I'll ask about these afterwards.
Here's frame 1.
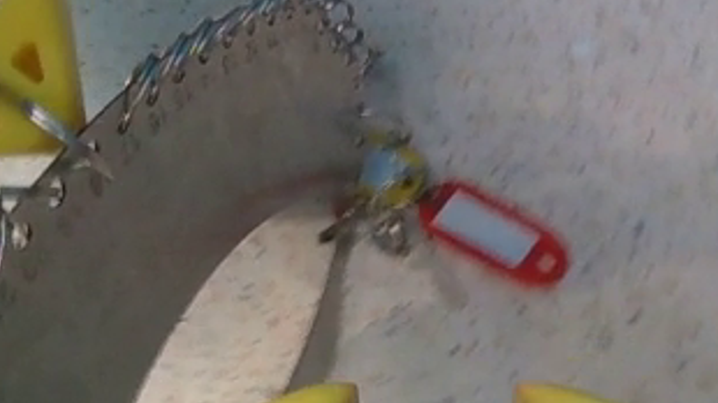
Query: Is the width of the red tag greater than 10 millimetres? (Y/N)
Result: Y.
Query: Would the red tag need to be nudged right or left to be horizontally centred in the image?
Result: Left.
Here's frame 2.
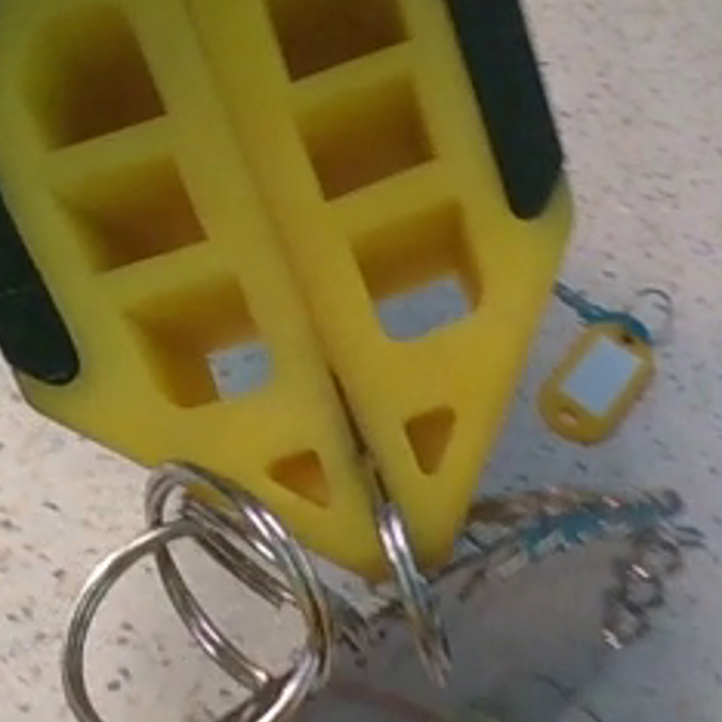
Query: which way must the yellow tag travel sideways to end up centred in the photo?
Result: Left.
